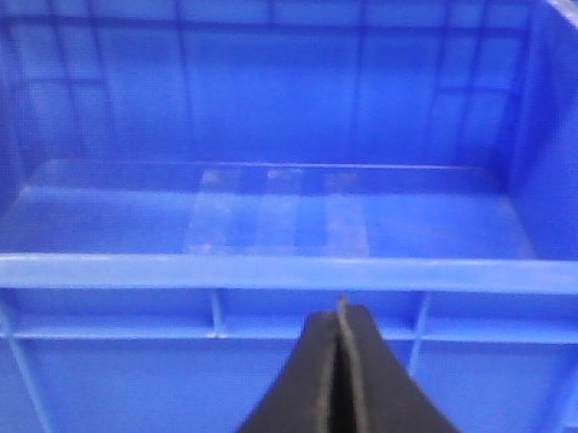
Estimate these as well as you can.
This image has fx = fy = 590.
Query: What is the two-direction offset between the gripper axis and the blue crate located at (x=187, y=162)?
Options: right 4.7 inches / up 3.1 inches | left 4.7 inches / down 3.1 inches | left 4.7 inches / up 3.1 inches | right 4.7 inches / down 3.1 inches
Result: left 4.7 inches / down 3.1 inches
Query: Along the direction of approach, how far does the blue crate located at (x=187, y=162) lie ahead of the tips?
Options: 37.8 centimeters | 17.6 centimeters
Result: 37.8 centimeters
